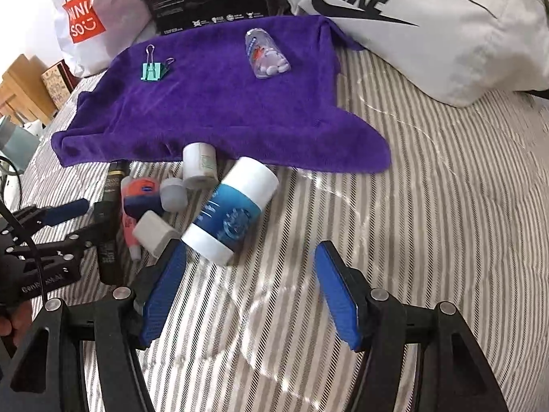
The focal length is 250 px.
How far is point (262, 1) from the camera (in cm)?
31.5
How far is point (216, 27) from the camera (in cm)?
30.5
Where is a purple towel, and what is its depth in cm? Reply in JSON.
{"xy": [287, 119], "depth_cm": 22.6}
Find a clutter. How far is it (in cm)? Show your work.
Pixel: (244, 192)
Endpoints: (200, 255), (264, 165)
Apparent span = sqrt((264 - 200)^2 + (255 - 165)^2) = 110 px
Actual span: about 7.4 cm
Depth = focal length * actual span / apparent span = 250 * 7.4 / 110 = 16.8 cm
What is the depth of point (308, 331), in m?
0.139
